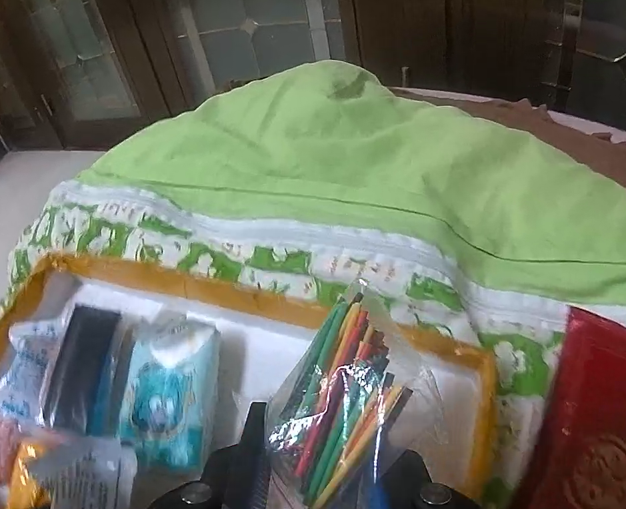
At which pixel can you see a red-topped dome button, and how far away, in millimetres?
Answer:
No red-topped dome button in this image.
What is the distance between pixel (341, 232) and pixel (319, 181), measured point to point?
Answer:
50 millimeters.
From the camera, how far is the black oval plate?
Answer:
No black oval plate visible.
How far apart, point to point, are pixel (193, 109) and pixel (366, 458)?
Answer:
1265 millimeters.
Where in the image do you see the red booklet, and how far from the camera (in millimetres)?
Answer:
(603, 421), 142 millimeters
